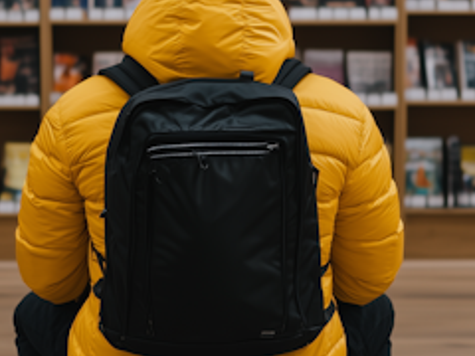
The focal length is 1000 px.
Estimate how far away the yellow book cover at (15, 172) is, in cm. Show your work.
Edge pixels: (17, 142), (12, 201)
Physical size ≈ 24.9 cm
Apparent size = √((17 − 12)² + (201 − 142)²) = 59 px
Depth = focal length × physical size / apparent size = 1000 × 24.9 / 59 = 422.0 cm
